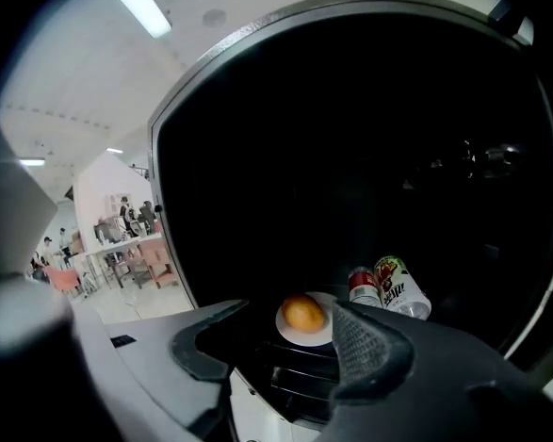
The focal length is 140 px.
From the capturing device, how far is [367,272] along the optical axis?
29.9 centimetres

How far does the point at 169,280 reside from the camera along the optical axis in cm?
187.9

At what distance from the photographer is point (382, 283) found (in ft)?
0.82

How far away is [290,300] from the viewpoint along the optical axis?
25.5 centimetres

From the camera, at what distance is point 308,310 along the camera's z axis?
0.23 m

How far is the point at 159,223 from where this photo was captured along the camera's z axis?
14.3 cm

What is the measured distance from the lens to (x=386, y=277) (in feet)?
0.81

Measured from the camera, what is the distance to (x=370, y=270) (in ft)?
1.03

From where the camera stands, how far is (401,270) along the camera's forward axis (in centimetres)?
23.3
